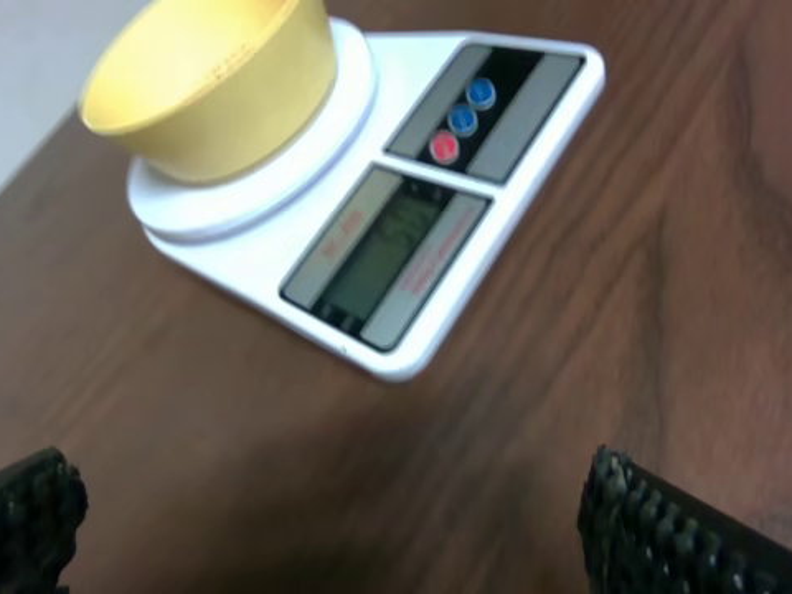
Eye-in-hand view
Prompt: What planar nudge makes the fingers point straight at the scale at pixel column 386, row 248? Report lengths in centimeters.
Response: 1.9 cm to the right and 0.2 cm up in the tool frame.

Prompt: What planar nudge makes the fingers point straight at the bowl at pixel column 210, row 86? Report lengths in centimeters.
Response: 4.3 cm to the left and 5.7 cm up in the tool frame.

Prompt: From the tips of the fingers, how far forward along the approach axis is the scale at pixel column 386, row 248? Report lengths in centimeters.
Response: 11.4 cm more.

